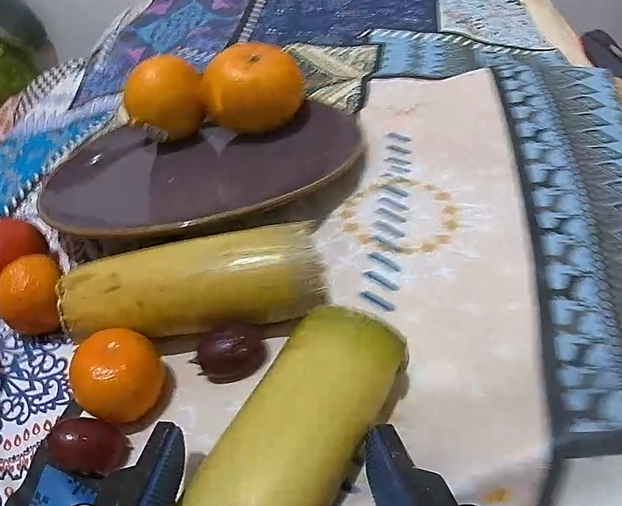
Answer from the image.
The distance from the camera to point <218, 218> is 17 centimeters.
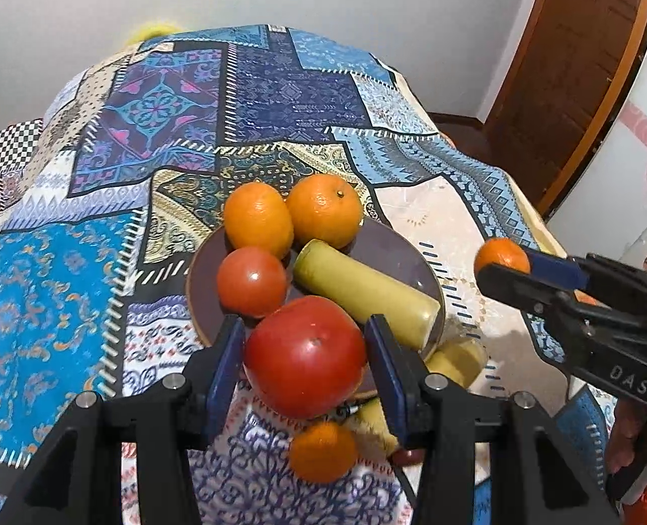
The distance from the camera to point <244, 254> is 19 centimeters.
